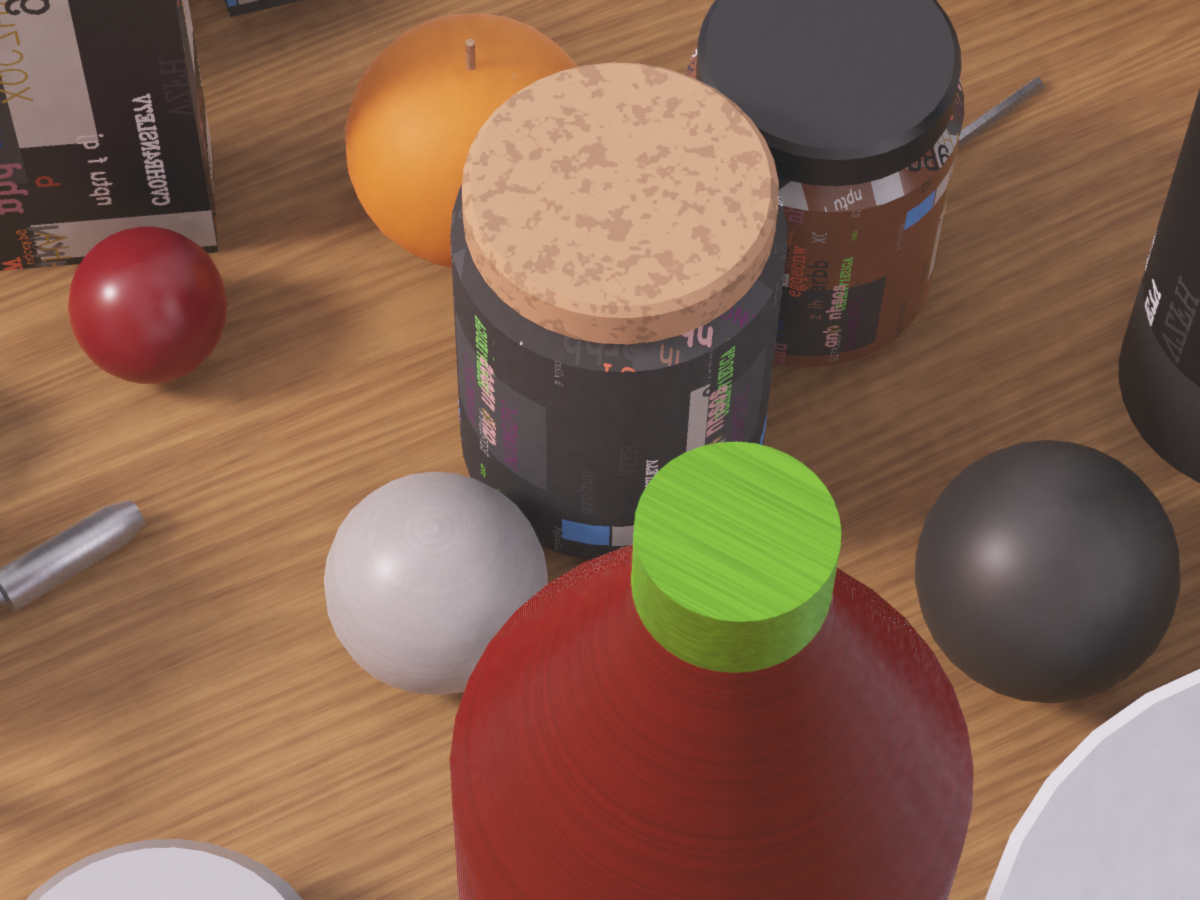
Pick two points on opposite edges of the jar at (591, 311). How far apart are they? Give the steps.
True size ≈ 8.1 cm
Edges: (454, 318), (780, 302)
Size in pixels = √((780 - 454)² + (318 - 302)²) = 326 px
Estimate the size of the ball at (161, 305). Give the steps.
True size ≈ 4.2 cm
Edges: (68, 305), (226, 305)
Size in pixels = 226 - 68 = 158 px
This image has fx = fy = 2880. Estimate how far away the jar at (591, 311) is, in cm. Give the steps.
Distance = focal length × true size / size in pixels = 2880 × 8.1 / 326 = 71.6 cm
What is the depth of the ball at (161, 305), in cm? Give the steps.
Distance = focal length × true size / size in pixels = 2880 × 4.2 / 158 = 76.6 cm
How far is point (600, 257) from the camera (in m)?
0.68
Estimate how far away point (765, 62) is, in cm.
73.4
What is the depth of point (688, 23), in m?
0.87
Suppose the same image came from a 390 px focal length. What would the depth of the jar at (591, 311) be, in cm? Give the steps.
Distance = focal length × true size / size in pixels = 390 × 8.1 / 326 = 9.7 cm
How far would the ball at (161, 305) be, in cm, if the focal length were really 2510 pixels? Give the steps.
Distance = focal length × true size / size in pixels = 2510 × 4.2 / 158 = 66.7 cm
